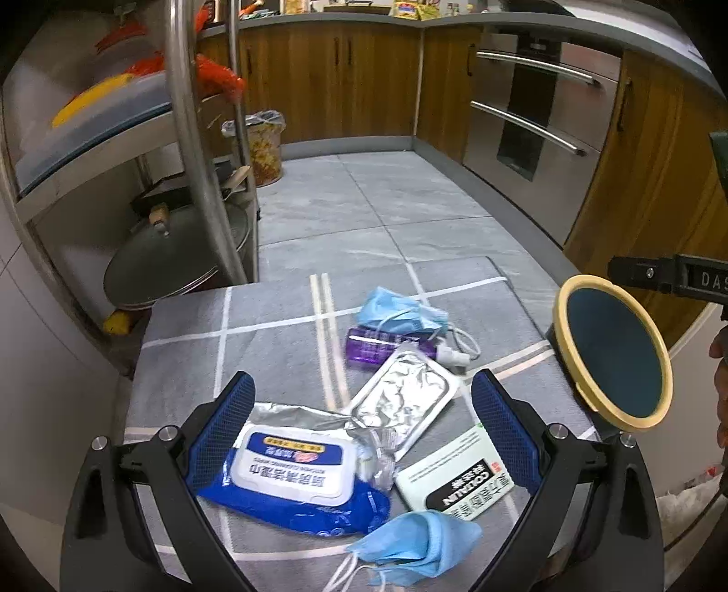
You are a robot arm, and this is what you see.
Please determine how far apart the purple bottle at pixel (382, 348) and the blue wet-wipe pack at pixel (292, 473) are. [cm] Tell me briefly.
Roughly 14.0 cm in a straight line.
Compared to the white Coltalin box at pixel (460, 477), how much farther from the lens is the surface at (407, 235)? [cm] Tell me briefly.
Something like 65.2 cm.
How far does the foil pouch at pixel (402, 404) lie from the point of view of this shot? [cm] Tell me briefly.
23.0 cm.
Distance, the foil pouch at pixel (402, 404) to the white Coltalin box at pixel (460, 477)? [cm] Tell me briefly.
Straight line: 8.4 cm.
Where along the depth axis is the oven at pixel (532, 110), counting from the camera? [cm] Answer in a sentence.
I'd say 58.3 cm.
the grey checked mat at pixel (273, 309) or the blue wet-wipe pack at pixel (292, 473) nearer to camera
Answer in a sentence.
I'd say the blue wet-wipe pack.
